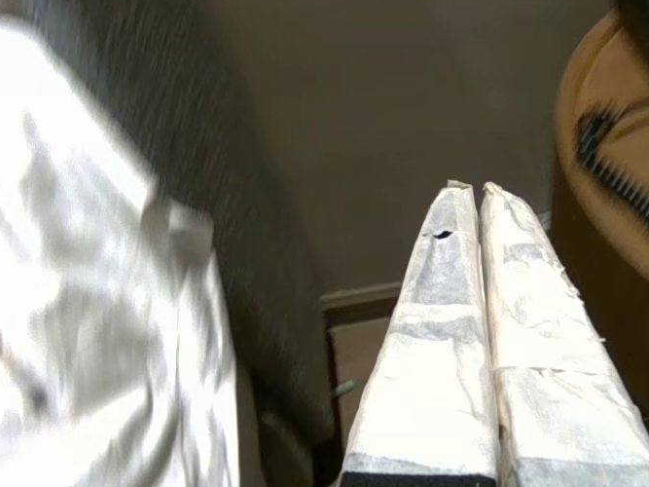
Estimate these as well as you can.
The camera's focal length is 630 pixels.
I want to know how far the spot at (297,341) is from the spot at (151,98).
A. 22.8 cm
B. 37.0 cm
B
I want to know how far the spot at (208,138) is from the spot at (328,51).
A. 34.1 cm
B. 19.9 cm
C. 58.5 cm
B
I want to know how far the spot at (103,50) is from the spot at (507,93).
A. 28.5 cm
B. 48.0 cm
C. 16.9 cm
B
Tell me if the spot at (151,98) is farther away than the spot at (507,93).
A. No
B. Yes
A
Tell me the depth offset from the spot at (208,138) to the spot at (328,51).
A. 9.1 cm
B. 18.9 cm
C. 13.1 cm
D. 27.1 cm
C
